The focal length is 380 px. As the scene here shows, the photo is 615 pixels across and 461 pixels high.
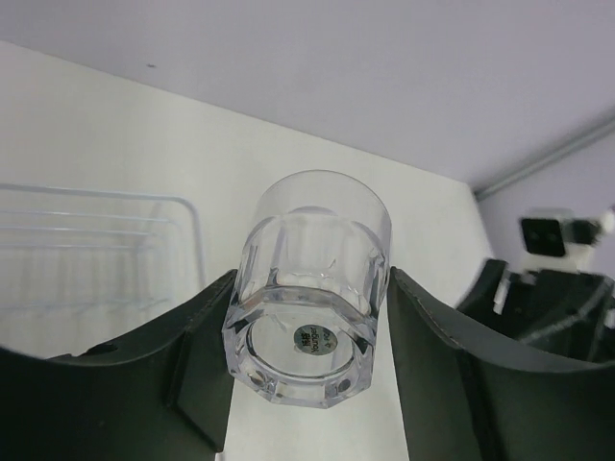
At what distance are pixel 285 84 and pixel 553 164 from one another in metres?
0.69

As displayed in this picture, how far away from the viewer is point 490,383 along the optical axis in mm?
55

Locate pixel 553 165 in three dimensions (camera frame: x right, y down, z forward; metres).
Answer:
(0.576, -0.156, 0.886)

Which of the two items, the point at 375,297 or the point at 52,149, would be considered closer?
the point at 375,297

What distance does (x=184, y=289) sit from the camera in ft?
1.50

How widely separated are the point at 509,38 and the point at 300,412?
0.61m

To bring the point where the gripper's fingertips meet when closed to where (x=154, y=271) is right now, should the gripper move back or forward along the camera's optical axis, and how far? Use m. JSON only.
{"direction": "forward", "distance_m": 0.298}

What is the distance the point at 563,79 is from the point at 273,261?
757 millimetres

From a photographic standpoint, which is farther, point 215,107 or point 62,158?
point 215,107

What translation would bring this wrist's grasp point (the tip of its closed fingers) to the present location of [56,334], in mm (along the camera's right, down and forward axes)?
(-256, 84, 220)

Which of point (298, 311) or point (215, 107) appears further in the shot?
point (215, 107)

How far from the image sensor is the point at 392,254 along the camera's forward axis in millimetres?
695

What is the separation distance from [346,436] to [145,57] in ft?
1.90

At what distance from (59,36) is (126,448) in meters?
0.56

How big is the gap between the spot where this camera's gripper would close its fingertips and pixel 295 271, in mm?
39

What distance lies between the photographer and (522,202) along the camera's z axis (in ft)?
3.09

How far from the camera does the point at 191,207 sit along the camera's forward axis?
50.5 centimetres

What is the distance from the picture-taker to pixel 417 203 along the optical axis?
31.85 inches

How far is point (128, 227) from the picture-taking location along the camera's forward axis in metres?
0.45

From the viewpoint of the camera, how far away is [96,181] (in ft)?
1.48

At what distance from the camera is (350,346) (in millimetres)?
111

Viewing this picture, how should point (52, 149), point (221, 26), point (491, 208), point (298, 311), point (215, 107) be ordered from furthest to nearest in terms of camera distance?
point (491, 208), point (215, 107), point (221, 26), point (52, 149), point (298, 311)

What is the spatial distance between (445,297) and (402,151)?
31.5cm

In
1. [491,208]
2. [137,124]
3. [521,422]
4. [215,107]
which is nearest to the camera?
[521,422]

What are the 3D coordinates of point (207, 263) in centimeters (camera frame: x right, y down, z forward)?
(-13.7, 4.2, 48.8)

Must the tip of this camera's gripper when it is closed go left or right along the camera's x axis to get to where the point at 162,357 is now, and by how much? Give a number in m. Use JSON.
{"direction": "left", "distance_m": 0.030}

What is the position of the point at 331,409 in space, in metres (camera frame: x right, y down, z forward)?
(0.025, 0.240, 0.502)
